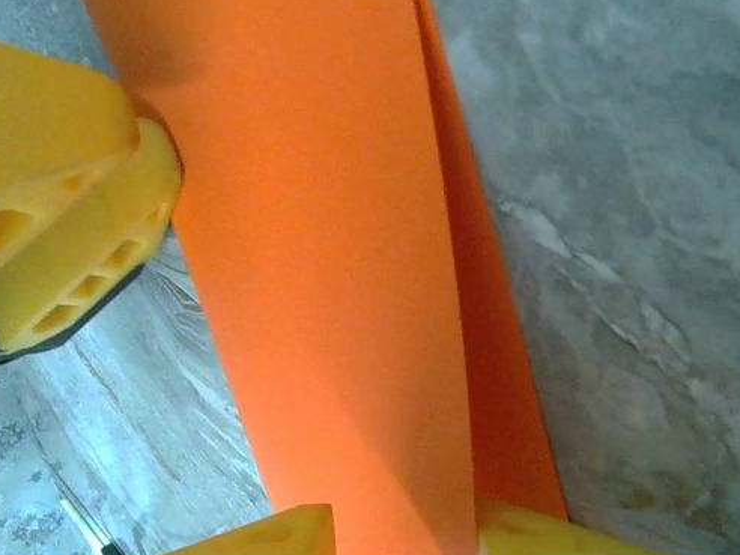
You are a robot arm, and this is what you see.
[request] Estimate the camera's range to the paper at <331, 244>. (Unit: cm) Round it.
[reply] 10
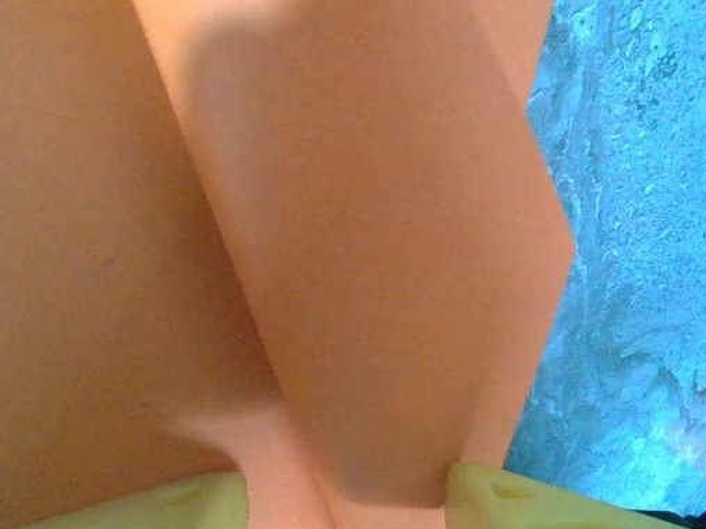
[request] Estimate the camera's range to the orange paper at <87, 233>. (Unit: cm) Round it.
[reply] 6
